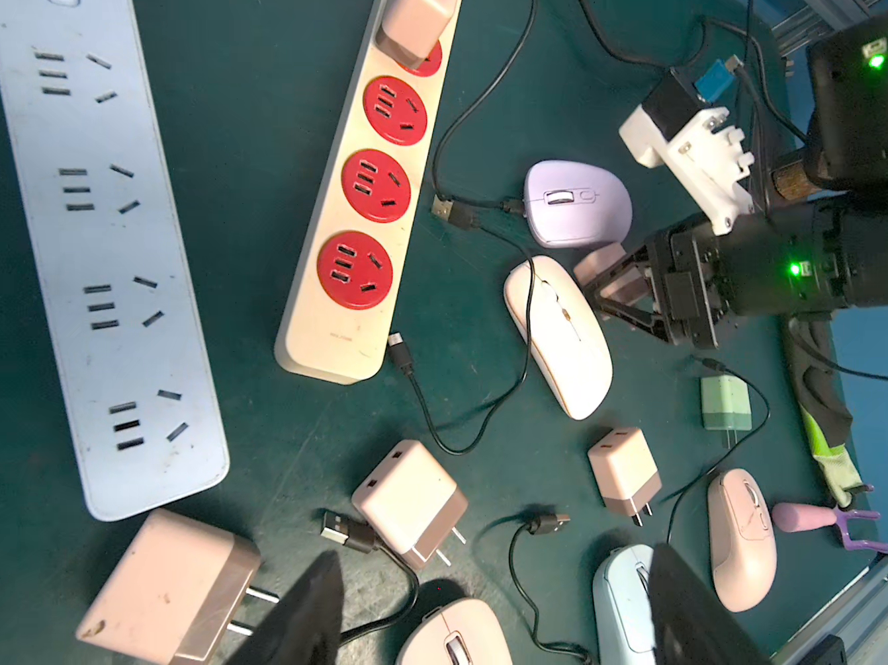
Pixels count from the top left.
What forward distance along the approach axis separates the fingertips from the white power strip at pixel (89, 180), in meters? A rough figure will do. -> roughly 0.10m
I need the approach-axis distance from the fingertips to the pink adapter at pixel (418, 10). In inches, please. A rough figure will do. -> roughly 7in
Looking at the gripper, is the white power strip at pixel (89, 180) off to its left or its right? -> left
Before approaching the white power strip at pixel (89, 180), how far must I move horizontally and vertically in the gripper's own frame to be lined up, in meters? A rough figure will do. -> left: 0.15m, then up: 0.05m
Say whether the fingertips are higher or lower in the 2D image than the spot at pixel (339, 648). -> higher
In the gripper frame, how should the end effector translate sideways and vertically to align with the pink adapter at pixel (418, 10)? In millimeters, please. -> left: 37mm, then up: 109mm
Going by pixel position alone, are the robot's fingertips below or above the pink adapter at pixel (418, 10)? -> below
